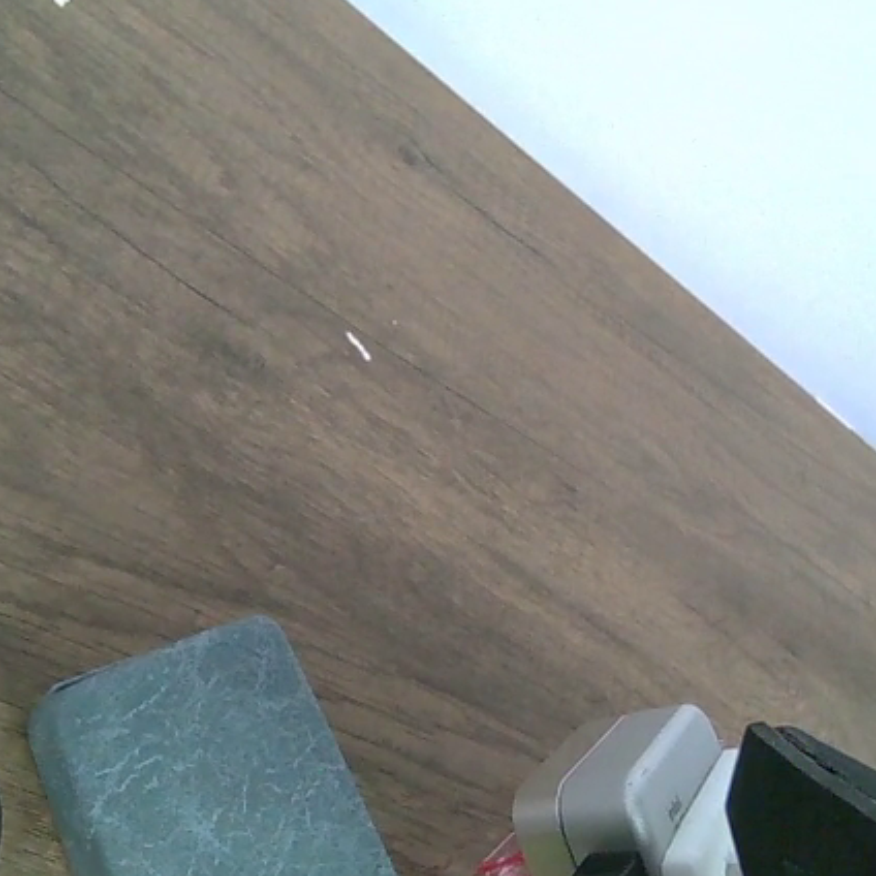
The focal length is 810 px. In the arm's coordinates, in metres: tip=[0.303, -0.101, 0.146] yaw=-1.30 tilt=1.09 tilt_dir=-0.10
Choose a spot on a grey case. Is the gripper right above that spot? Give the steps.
Grey case: at (224, 848)
Going straight down, the gripper lands at: (76, 863)
Gap right in the picture: about 0.031 m
Gap up in the picture: about 0.005 m
Picture right, in the arm's axes = (cos(yaw), sin(yaw)) = (cos(-1.30), sin(-1.30)) = (0.267, -0.964)
Picture up, in the arm's axes = (-sin(yaw), cos(yaw)) = (0.964, 0.267)
Move = gap right * picture right + gap up * picture up = 0.031 * (0.267, -0.964) + 0.005 * (0.964, 0.267) = (0.013, -0.029) m
New position = tip + move = (0.303, -0.101) + (0.013, -0.029) = (0.316, -0.130) m
Length of the move = sqrt(0.013^2 + (-0.029)^2) = 0.032 m
Lined up (within 0.02 m)? 0.032 >= 0.02, so no
